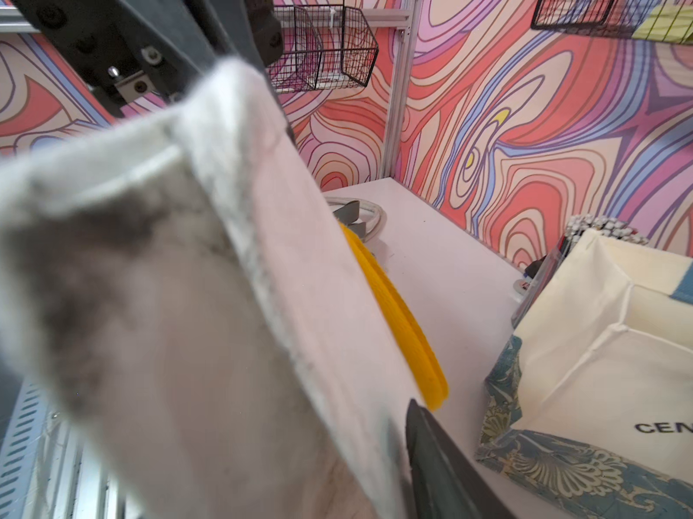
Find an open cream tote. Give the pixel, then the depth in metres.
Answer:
[629, 373], 0.216 metres

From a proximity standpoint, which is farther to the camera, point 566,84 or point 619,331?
point 566,84

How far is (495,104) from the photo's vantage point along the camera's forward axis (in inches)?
24.44

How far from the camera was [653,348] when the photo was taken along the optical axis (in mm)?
196

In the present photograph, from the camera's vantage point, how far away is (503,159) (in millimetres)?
633

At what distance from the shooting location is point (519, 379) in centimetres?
32.4

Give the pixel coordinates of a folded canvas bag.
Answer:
[179,315]

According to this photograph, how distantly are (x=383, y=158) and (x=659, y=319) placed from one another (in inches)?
29.62

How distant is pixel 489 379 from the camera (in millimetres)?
417

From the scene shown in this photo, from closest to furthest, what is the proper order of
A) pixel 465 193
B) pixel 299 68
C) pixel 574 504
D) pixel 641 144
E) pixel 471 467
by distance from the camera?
pixel 471 467, pixel 574 504, pixel 641 144, pixel 299 68, pixel 465 193

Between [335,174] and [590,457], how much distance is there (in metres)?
0.767

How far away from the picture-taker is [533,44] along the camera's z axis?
1.764 ft

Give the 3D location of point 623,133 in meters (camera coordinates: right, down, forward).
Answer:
(0.418, -0.179, 0.467)

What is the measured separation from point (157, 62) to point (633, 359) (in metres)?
0.319

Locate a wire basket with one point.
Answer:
(324, 49)

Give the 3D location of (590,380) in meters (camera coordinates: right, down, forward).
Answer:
(0.181, 0.084, 0.228)

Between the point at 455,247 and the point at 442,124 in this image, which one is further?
the point at 442,124

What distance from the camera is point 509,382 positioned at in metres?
0.366

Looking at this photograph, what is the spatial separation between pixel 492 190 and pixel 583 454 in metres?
0.501

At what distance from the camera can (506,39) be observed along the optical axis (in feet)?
1.882

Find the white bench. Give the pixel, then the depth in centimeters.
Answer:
[436,251], 64.8 centimeters
